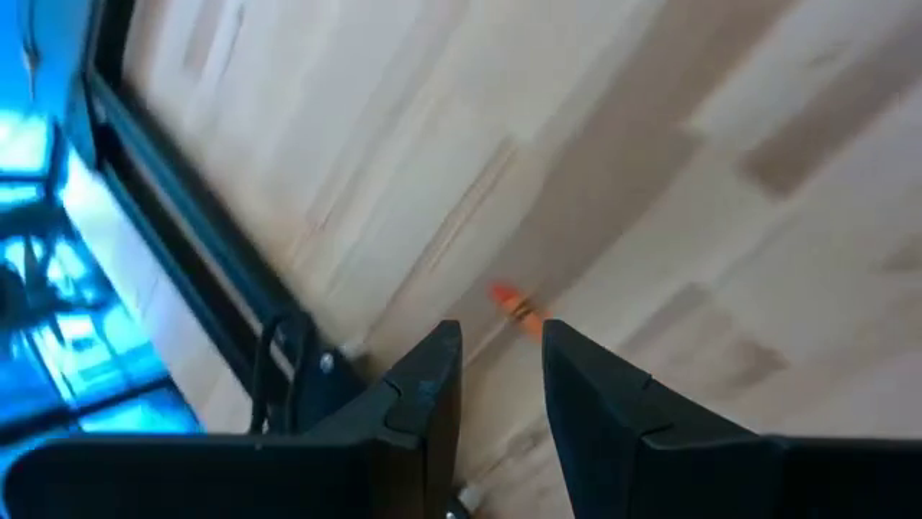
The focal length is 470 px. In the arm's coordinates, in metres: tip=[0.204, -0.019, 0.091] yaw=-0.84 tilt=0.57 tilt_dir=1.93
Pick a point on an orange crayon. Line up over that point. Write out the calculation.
Orange crayon: pixel (510, 300)
Spot straight below the gripper: (615, 275)
Offset right in the picture ≈ -0.048 m
Offset up in the picture ≈ -0.016 m
Picture right, in the arm's axes = (cos(yaw), sin(yaw)) = (cos(-0.84), sin(-0.84)) = (0.667, -0.745)
Picture up, in the arm's axes = (-sin(yaw), cos(yaw)) = (0.745, 0.667)
Move = offset right × picture right + offset up × picture up = -0.048 × (0.667, -0.745) + (-0.016) × (0.745, 0.667) = (-0.044, 0.025) m
New position = tip + move = (0.204, -0.019) + (-0.044, 0.025) = (0.160, 0.006) m
Length of the move = √((-0.044)² + 0.025²) = 0.051 m
Lined up before the move (within 0.02 m)? 0.051 ≥ 0.02, so no
